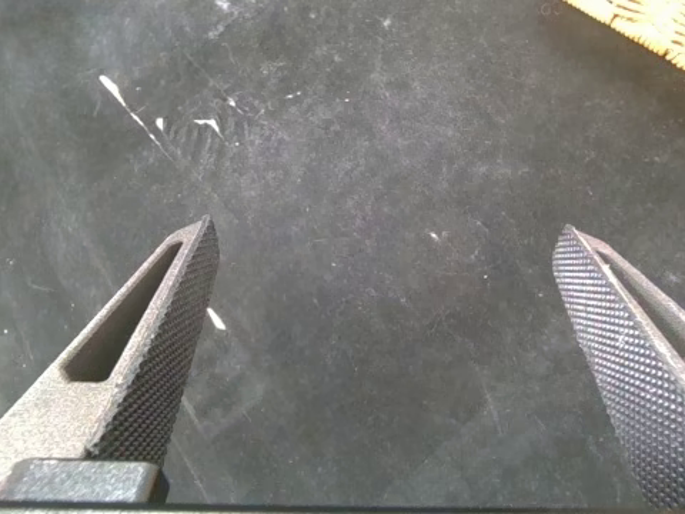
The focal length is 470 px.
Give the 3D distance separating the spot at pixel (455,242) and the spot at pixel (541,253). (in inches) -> They're about 1.7 in apart.
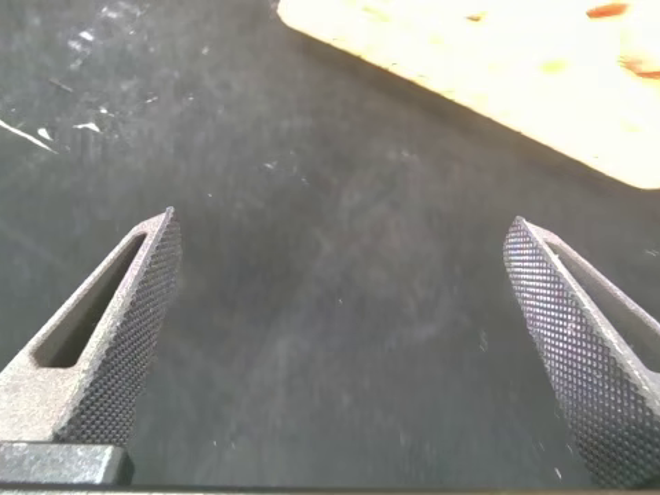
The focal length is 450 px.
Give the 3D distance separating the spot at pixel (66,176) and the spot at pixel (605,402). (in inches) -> They're about 16.6 in apart.
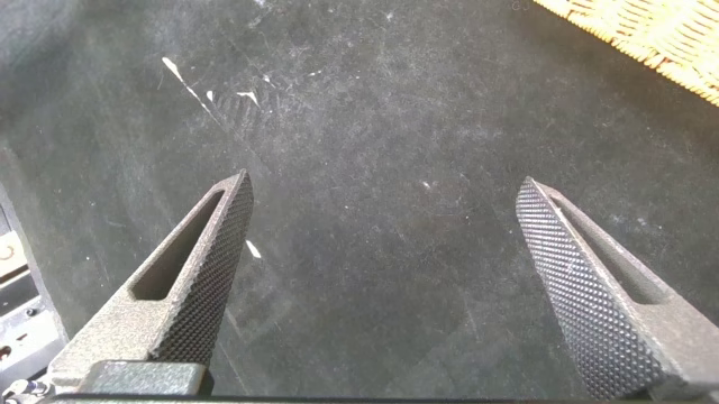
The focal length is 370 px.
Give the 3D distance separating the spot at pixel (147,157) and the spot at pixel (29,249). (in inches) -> They're about 6.4 in apart.
